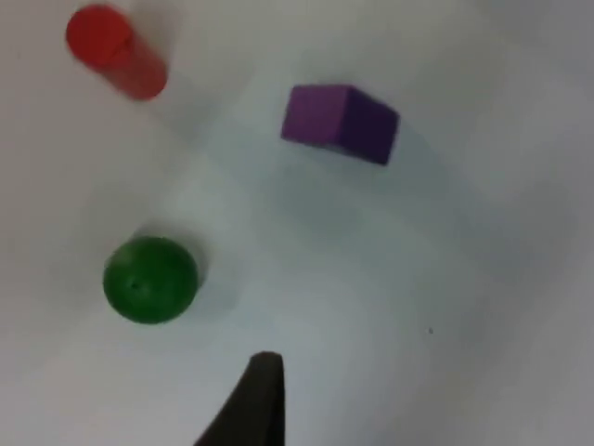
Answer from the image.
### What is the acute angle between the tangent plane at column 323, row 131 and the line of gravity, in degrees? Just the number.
42

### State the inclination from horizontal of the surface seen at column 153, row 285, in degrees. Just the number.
18

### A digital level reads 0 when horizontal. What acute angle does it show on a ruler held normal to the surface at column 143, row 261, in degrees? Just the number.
63

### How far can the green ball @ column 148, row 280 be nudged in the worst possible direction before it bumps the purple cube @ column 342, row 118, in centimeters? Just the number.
8

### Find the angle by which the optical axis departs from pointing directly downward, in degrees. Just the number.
3

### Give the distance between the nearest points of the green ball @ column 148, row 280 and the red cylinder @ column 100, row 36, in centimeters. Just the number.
7

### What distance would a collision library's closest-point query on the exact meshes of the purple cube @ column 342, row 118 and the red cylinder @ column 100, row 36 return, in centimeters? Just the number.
6

